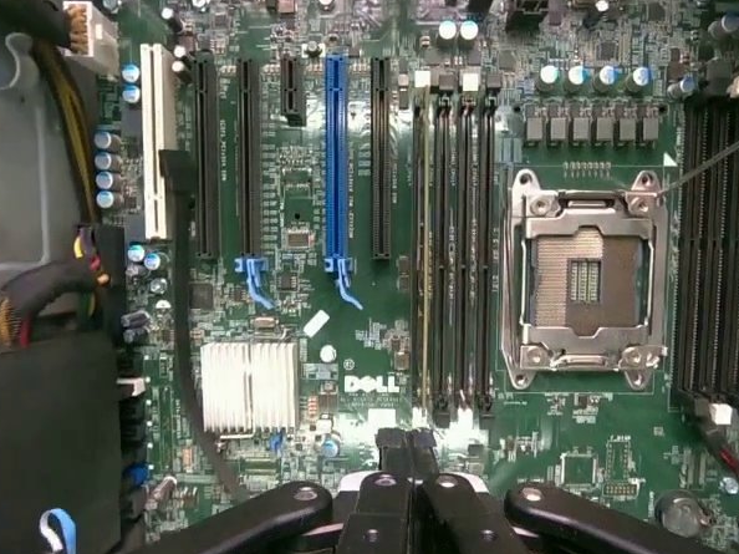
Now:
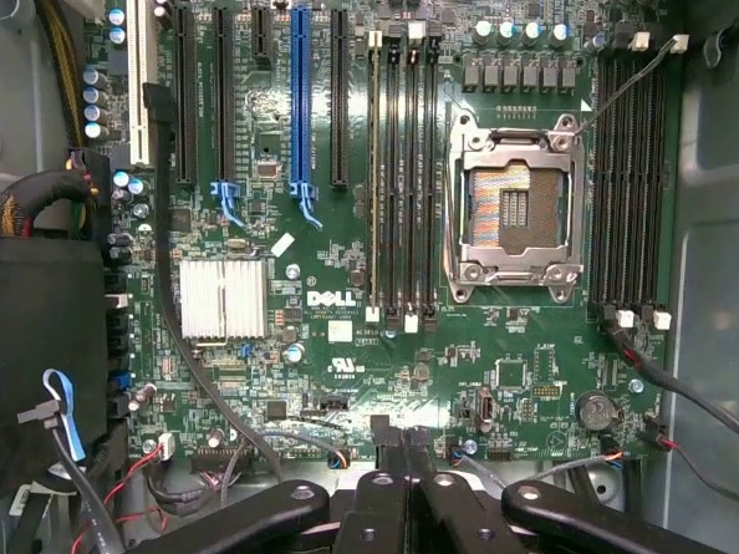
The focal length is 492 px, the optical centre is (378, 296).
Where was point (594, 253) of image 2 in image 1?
[679, 332]
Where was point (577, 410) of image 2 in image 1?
[658, 513]
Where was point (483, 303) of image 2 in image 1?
[546, 389]
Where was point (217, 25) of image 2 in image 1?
[241, 79]
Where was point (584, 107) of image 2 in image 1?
[667, 162]
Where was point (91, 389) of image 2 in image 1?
[103, 495]
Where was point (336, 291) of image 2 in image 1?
[377, 376]
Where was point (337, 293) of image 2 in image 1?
[378, 378]
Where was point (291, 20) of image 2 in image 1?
[325, 71]
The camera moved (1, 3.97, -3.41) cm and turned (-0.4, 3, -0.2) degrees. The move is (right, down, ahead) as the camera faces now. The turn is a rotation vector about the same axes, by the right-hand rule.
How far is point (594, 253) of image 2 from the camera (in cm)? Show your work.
In image 1: (679, 332)
Lens distortion: small
With the camera's turn undone = (679, 332) rotated by (0.4, -3, 0.2) degrees = (644, 329)
Shift in y = 329 − 253 = 76 px
Pixels from centre = 329 − 296 = 33 px
Depth = (focal length × move down − pixels from centre × move ahead) / shift = (492 × 3.97 − 33 × (-3.41)) / 76 = (1953.24 − (-112.53)) / 76 = 2065.77 / 76 = 27.2 cm
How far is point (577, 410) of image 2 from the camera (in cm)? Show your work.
In image 1: (658, 513)
Lens distortion: small
With the camera's turn undone = (658, 513) rotated by (0.4, -3, 0.2) degrees = (623, 504)
Shift in y = 504 − 410 = 94 px
Pixels from centre = 504 − 296 = 208 px
Depth = (focal length × move down − pixels from centre × move ahead) / shift = (492 × 3.97 − 208 × (-3.41)) / 94 = (1953.24 − (-709.28)) / 94 = 2662.52 / 94 = 28.3 cm
